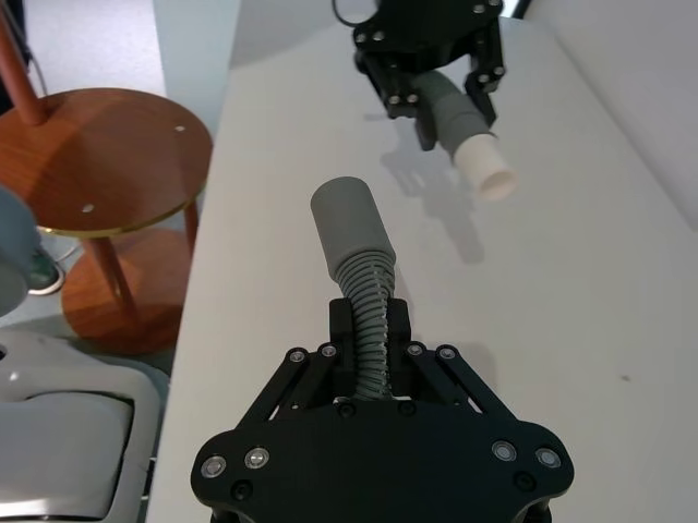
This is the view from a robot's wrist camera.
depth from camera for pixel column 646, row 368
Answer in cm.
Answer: 33.8
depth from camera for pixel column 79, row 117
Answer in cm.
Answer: 99.0
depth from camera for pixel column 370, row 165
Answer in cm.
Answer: 43.7
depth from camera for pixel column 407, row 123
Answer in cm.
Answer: 49.3
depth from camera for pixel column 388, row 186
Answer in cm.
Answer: 42.2
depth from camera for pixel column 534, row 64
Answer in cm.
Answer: 60.5
